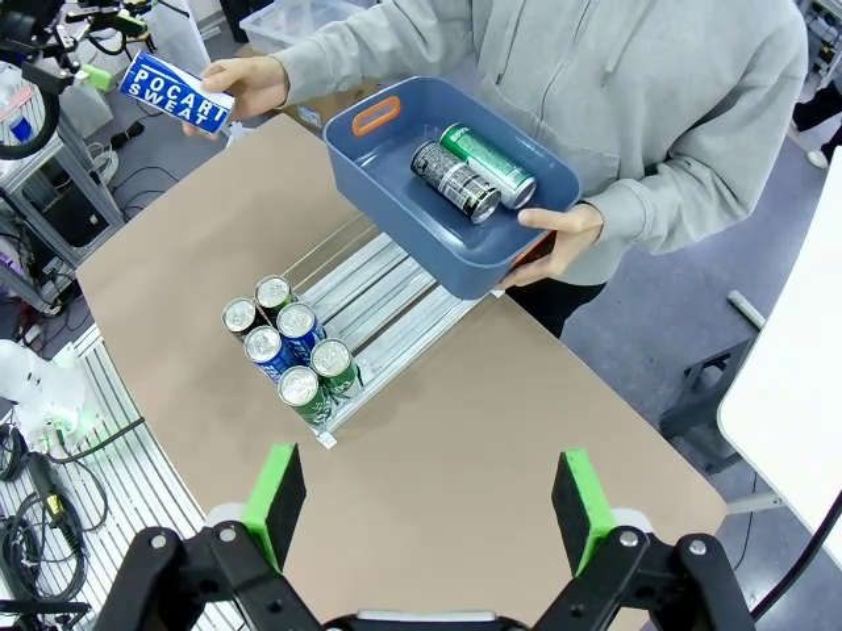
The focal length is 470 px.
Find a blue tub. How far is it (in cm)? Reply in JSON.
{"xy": [372, 138], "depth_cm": 60.1}
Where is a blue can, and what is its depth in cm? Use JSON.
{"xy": [265, 347], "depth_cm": 59.1}
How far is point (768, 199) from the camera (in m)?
1.994
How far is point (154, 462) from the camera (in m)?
0.795
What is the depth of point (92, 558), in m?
0.709
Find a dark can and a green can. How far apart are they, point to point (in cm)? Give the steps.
Dark can: pixel (434, 164), depth ~ 55.8 cm
Green can: pixel (461, 138), depth ~ 56.6 cm
Gap across the image ~ 5.2 cm
Depth gap = 56.6 - 55.8 = 0.8 cm
Straight-line distance = sqrt(gap across the image**2 + depth gap**2) = sqrt(5.2**2 + 0.8**2) = 5.3 cm
